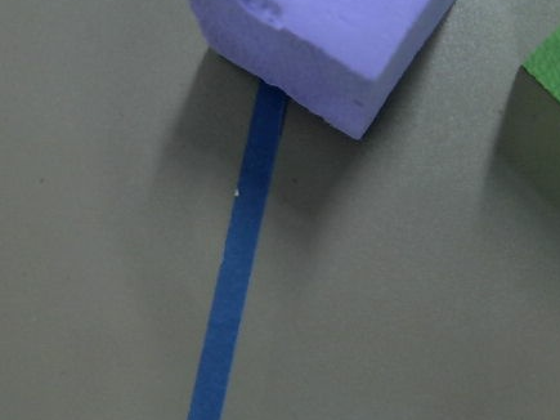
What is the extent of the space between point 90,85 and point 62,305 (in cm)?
7.1

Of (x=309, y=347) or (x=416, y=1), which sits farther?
(x=309, y=347)

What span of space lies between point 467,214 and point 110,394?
4.91 inches

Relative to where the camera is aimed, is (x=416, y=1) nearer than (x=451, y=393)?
Yes

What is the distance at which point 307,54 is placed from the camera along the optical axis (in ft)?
0.46

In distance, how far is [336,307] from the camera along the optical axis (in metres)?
0.18

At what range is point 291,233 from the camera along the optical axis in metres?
0.19

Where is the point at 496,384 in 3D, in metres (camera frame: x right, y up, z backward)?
(0.066, -0.053, -0.177)

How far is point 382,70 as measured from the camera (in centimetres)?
13.1

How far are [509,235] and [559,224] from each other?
0.052ft

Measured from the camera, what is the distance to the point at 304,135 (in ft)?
0.62

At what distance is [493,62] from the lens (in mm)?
188

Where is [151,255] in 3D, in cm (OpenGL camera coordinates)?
(-4.0, -1.4, -18.9)

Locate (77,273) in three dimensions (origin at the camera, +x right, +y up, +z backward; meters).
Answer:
(-0.064, -0.020, -0.190)

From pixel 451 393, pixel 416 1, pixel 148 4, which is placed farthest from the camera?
pixel 148 4

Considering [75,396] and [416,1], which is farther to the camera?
[75,396]

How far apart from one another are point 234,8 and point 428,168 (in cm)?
8.0

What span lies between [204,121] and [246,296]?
0.188 ft

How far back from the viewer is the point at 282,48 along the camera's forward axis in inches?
5.76

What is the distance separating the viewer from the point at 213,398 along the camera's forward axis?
182 mm

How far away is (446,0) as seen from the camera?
16.3 centimetres

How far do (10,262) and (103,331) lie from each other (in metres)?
0.04

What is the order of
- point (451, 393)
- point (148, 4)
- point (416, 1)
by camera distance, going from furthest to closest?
point (148, 4), point (451, 393), point (416, 1)
